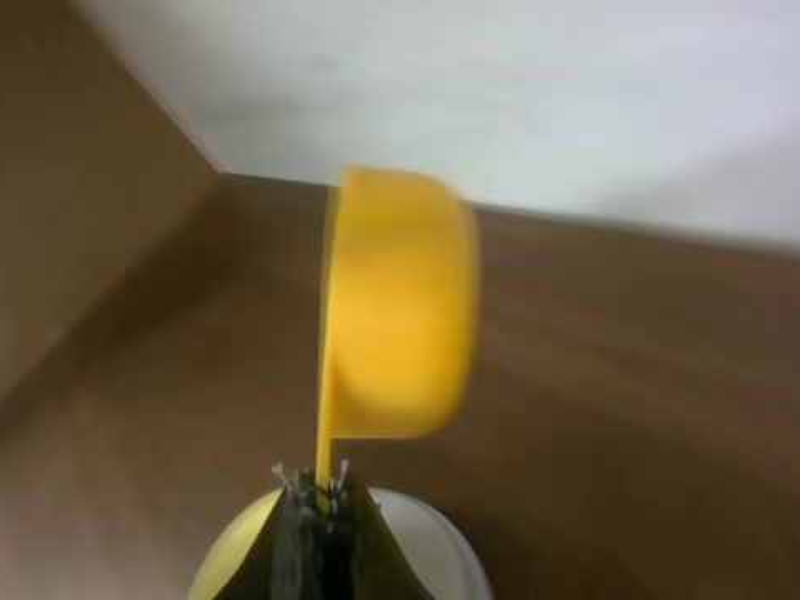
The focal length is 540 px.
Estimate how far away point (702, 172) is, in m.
0.33
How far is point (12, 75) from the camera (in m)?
0.81
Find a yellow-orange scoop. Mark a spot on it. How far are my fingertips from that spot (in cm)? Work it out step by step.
Where the fingertips would meet: pixel (332, 497), depth ≈ 9.5 cm
Yellow-orange scoop: pixel (402, 259), depth ≈ 10.3 cm
Forward = object depth - fingertip depth = 10.3 - 9.5 = 0.8 cm
Right of the fingertips ≈ 1.3 cm
Down from the fingertips ≈ -4.2 cm
Total distance = sqrt(forward^2 + right^2 + down^2) = sqrt(0.8^2 + 1.3^2 + (-4.2)^2) = 4.5 cm
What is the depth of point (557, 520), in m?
0.30
